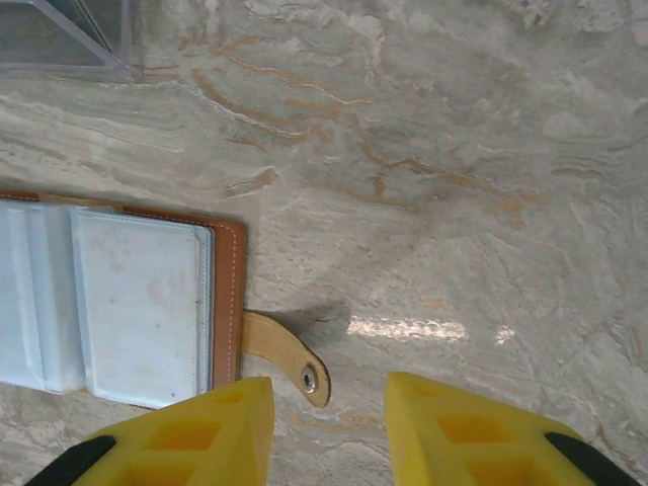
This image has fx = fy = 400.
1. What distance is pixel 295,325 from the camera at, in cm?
~17.8 centimetres
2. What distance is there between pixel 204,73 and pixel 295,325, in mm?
~113 millimetres
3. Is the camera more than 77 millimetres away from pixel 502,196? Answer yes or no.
yes
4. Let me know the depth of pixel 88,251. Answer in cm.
~17.3 centimetres
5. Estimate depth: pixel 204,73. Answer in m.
~0.157 metres
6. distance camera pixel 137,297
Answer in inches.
~6.9 inches
